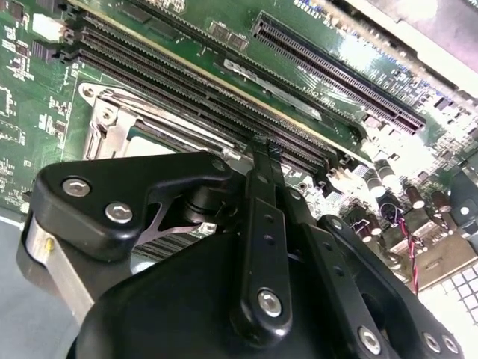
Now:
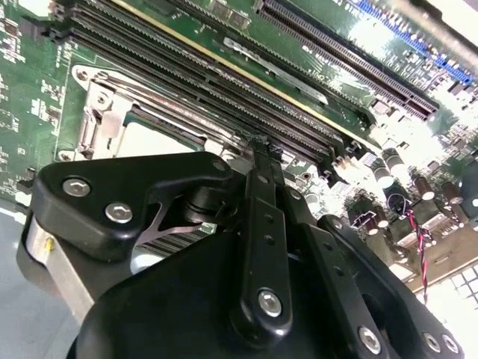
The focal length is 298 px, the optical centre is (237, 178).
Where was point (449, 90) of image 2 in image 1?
[435, 106]
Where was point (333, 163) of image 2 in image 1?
[327, 174]
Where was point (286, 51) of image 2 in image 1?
[282, 70]
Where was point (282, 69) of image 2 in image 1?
[278, 88]
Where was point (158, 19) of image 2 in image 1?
[162, 44]
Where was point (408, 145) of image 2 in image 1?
[398, 157]
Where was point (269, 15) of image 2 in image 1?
[266, 38]
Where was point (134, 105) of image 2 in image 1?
[137, 120]
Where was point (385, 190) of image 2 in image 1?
[377, 199]
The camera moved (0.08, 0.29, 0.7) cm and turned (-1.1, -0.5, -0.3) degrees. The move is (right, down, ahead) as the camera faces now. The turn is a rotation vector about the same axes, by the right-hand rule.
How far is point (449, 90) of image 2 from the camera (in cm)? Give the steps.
In image 1: (435, 106)
Lens distortion: small
Corrected for the turn = (435, 106) rotated by (1.1, 0.5, 0.3) degrees = (440, 101)
Shift in y = 101 - 90 = 11 px
Pixels from centre = 101 - 178 = -77 px
Depth = (focal length * move down - pixels from centre * move ahead) / shift = (298 * 0.29 - (-77) * 0.7) / 11 = (86.42 - (-53.9)) / 11 = 140.32 / 11 = 12.8 cm
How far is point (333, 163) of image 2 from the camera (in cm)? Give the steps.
In image 1: (327, 174)
Lens distortion: small
Corrected for the turn = (327, 174) rotated by (1.1, 0.5, 0.3) degrees = (330, 169)
Shift in y = 169 - 163 = 6 px, too small to triangulate
Depth by eye ≈ 14.4 cm
